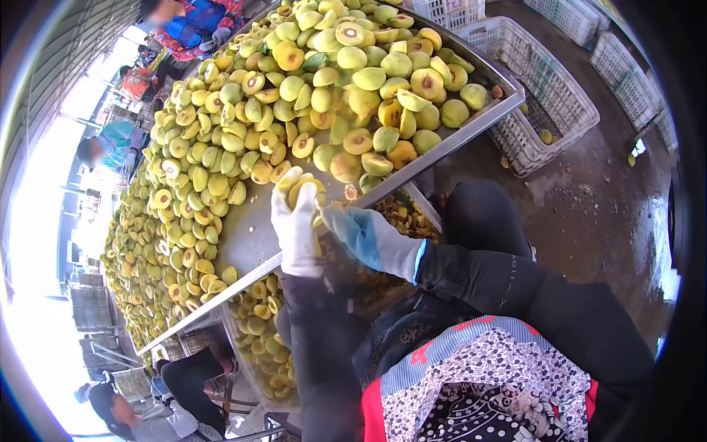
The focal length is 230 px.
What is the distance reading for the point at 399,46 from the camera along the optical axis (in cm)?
32.9

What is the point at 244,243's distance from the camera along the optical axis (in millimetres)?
540

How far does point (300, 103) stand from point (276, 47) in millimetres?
168

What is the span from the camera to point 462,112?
345 millimetres

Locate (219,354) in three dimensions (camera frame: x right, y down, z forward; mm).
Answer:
(-675, 755, 949)

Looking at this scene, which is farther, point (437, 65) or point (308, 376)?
point (437, 65)

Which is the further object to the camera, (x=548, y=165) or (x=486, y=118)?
(x=548, y=165)

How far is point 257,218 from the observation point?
52.8 centimetres

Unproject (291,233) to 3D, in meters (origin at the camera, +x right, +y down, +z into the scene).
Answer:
(-0.072, 0.022, 0.315)

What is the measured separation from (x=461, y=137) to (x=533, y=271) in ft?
0.78

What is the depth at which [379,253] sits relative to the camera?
0.28 m

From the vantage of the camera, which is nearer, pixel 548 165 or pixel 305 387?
pixel 305 387

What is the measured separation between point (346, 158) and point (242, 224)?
32.9 centimetres

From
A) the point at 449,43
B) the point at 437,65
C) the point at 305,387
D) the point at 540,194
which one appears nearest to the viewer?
the point at 305,387

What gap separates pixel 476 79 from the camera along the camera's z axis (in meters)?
0.36

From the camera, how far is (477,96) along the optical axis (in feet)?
1.08

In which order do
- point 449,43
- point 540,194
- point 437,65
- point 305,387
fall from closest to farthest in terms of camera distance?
point 305,387 → point 437,65 → point 449,43 → point 540,194

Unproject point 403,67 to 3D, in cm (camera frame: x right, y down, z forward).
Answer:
(11.4, -27.9, 34.1)

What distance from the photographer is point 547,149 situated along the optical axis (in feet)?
1.30

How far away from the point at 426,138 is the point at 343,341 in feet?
1.22

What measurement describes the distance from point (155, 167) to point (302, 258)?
567 millimetres

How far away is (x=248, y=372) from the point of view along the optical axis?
26.24 inches

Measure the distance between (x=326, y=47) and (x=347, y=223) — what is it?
368mm
